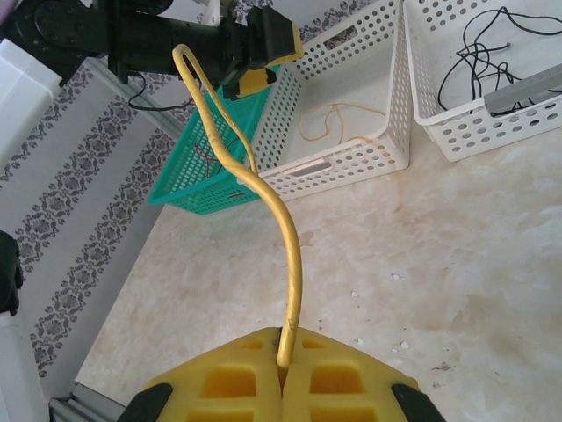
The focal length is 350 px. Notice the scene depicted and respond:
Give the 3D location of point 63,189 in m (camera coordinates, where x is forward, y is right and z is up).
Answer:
(0.796, -0.506, 0.059)

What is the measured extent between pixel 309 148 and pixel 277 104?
11.5 cm

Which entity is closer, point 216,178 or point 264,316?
point 264,316

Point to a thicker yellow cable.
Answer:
[291,255]

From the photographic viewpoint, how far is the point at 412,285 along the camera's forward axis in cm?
35.6

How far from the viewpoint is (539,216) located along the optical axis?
1.028 feet

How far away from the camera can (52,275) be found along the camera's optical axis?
0.754 meters

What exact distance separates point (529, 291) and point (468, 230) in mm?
81

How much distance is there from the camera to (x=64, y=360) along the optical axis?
74.7 centimetres

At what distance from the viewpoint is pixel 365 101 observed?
0.578 m

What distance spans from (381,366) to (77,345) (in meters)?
0.890

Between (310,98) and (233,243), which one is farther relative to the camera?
(310,98)

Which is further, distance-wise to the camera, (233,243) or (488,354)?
(233,243)

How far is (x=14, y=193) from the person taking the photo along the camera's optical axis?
2.377ft

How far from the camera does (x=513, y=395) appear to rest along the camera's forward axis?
0.843ft

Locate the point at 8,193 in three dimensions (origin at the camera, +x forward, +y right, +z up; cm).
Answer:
(71.7, -57.3, 4.4)

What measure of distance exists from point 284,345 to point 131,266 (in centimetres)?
90.4

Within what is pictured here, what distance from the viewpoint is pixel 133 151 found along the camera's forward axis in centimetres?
93.8
